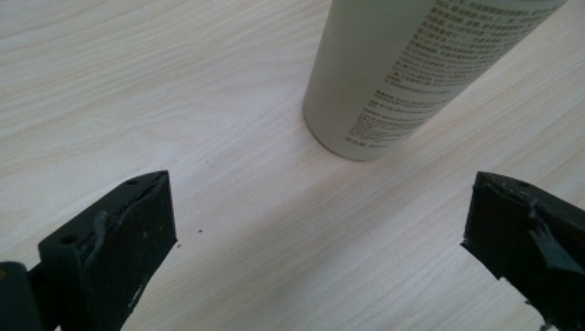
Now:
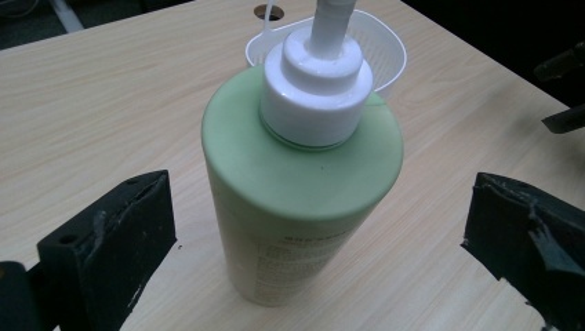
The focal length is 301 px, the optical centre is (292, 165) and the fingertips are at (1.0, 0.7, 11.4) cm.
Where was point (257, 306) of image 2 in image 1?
[339, 158]
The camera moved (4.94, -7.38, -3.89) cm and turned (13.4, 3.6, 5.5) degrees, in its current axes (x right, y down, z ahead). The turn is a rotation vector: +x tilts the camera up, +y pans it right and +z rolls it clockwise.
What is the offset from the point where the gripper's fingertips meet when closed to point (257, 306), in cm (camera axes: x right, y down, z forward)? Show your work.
In image 1: (339, 158)
Lens distortion: small
With the camera's turn undone = (339, 158) rotated by (-13.4, -3.6, -5.5) degrees = (323, 225)
Parallax in y = 225 - 306 = -81 px
Pixels from centre = 225 - 165 = 60 px
Depth = (focal length * move down - pixels from centre * move ahead) / parallax = (301 * (-7.38) - 60 * (-3.89)) / (-81) = (-2221.38 - (-233.4)) / (-81) = -1987.98 / (-81) = 24.5 cm
Right of the camera = (x - centre x) * depth / focal length = (257 - 292) * 24.5 / 301 = -2.8 cm
Down from the camera = (y - centre y) * depth / focal length = (306 - 165) * 24.5 / 301 = 11.5 cm
From the fingertips = (right, down, depth) - fingertips = (-2.8, 11.5, 24.5) - (1.0, 0.7, 11.4) = (-3.8, 10.8, 13.1) cm
Between the fingers? no
